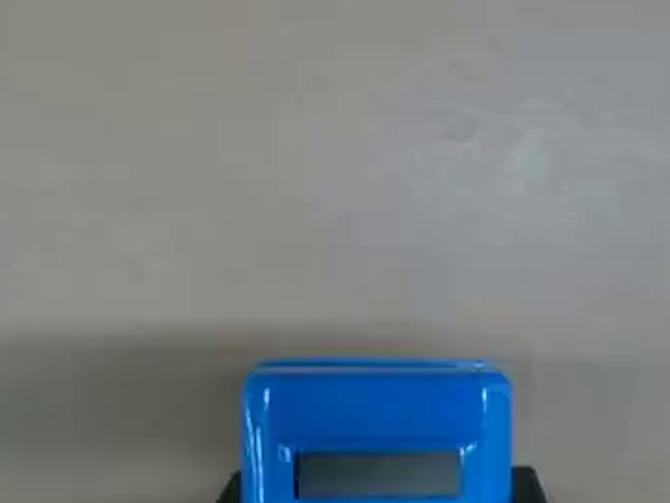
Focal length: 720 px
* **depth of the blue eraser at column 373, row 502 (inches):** 5.1
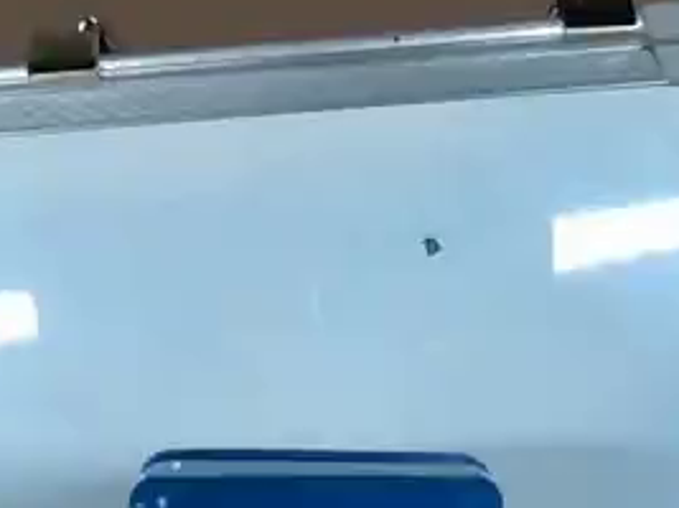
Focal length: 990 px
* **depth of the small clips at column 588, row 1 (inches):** 8.5
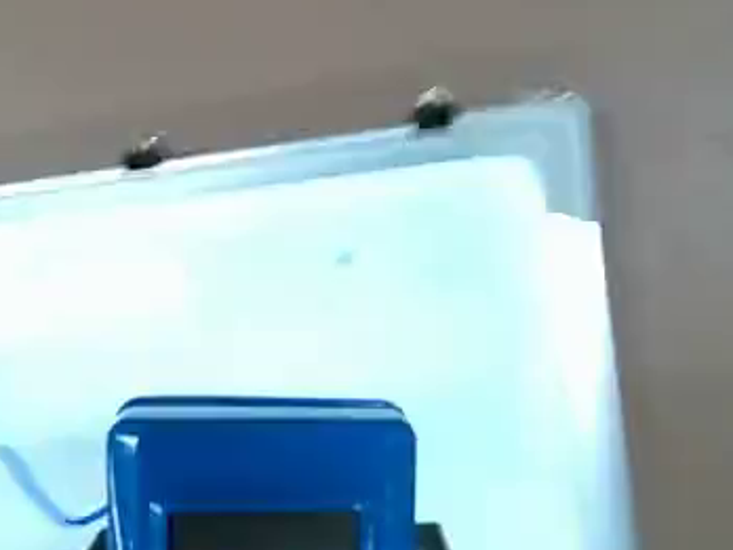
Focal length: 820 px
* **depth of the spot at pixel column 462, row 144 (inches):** 12.1
